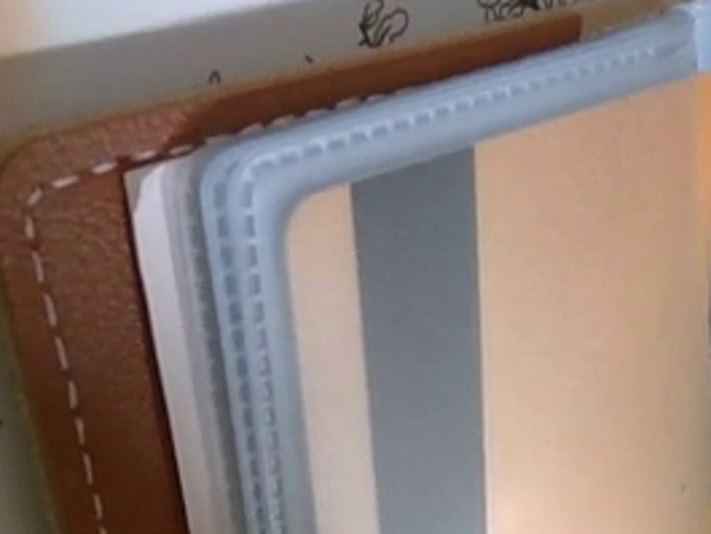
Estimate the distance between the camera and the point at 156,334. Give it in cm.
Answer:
7.4cm
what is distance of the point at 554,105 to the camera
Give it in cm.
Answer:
9.2cm
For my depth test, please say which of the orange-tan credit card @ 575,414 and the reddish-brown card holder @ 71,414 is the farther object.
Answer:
the orange-tan credit card
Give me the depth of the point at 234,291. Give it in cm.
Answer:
7.4cm
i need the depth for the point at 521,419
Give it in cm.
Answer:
9.6cm
